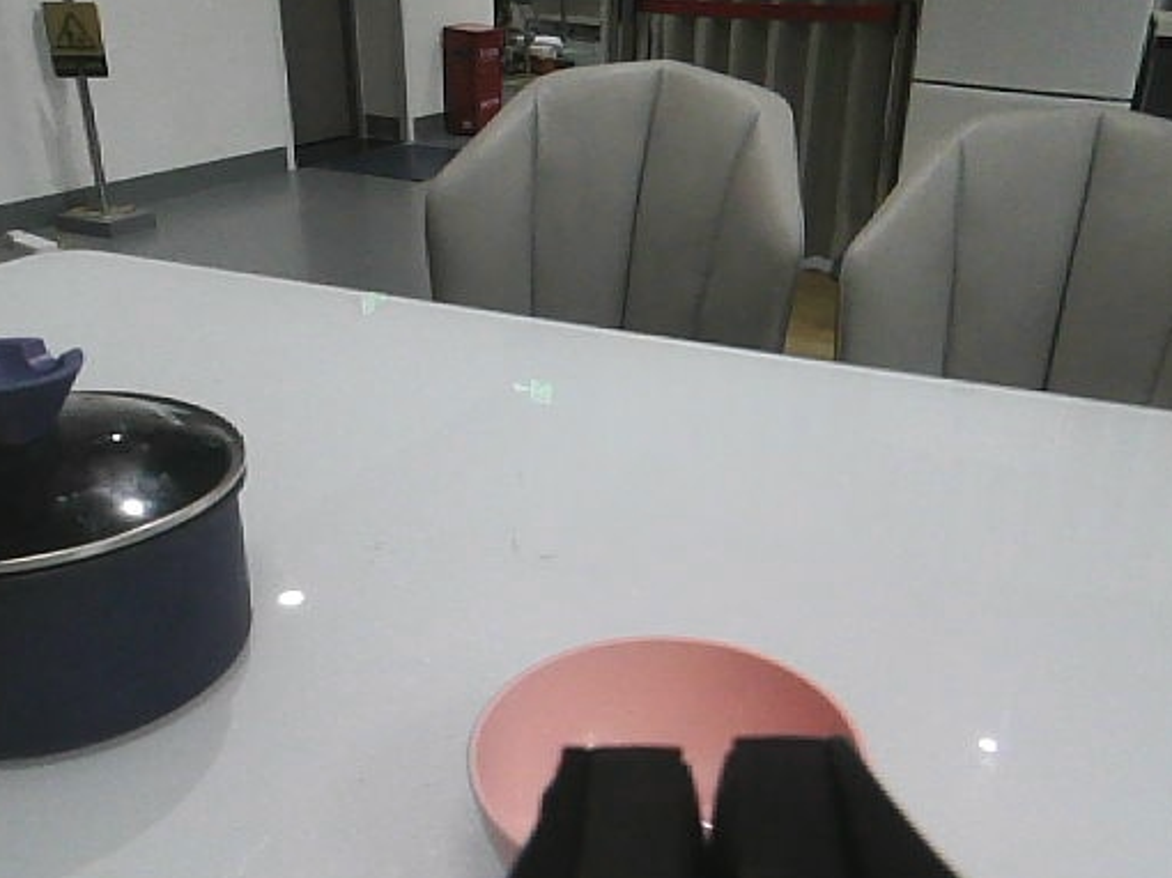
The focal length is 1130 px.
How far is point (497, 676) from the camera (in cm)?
51.9
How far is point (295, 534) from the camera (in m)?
0.62
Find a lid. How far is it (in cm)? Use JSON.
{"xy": [127, 465], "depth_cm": 48.2}
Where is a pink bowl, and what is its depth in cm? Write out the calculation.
Pixel: (695, 695)
Endpoints: (470, 767), (828, 696)
Size in pixels = sqrt((828 - 470)**2 + (767 - 696)**2) = 365 px
True size ~ 13.2 cm
Distance from the camera = focal length * true size / size in pixels = 1130 * 13.2 / 365 = 40.9 cm
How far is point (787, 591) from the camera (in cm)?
60.1
